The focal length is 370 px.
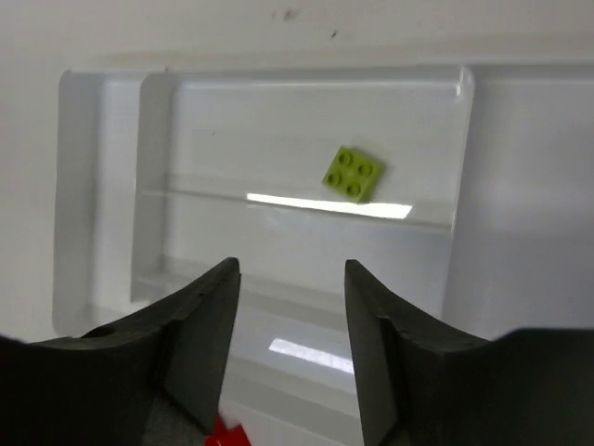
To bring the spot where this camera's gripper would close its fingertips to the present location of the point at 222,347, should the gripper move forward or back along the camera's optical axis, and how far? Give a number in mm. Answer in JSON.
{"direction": "back", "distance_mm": 30}

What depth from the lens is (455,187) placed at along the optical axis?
24.9cm

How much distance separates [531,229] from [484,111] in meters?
0.082

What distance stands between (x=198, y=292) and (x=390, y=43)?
235 millimetres

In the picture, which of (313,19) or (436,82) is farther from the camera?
(313,19)

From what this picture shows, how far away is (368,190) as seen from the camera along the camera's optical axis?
261 mm

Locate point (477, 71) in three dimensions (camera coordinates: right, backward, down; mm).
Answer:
(105, -220, -91)

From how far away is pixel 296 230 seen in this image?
0.298 metres

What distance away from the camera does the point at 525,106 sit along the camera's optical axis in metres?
0.230

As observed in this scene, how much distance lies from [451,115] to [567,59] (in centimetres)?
7.1

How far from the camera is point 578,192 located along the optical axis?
0.222 m

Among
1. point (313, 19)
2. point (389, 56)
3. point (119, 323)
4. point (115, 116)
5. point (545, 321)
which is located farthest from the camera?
point (115, 116)

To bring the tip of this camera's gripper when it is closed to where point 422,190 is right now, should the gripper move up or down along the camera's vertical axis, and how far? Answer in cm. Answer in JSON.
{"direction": "up", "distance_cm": 4.1}

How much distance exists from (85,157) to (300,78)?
0.817 ft

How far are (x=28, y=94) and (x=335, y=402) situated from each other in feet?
1.564

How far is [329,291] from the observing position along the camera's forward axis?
0.291 meters

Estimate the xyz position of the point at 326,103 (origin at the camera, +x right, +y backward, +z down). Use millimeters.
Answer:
(16, -280, -90)

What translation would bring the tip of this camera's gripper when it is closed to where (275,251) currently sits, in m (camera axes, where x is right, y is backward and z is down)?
(-0.019, -0.159, 0.007)

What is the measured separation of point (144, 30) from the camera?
1.145 ft

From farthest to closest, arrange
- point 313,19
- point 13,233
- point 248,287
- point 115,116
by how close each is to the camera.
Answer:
point 13,233
point 115,116
point 248,287
point 313,19

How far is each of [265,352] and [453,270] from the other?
172 mm

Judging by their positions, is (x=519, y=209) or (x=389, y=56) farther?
(x=389, y=56)

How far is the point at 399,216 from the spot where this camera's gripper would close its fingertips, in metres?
0.139

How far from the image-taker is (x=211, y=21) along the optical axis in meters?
0.319

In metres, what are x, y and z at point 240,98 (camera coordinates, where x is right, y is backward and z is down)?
(-0.055, -0.309, -0.103)

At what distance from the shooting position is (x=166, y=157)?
343 millimetres

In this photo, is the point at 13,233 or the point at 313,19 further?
the point at 13,233
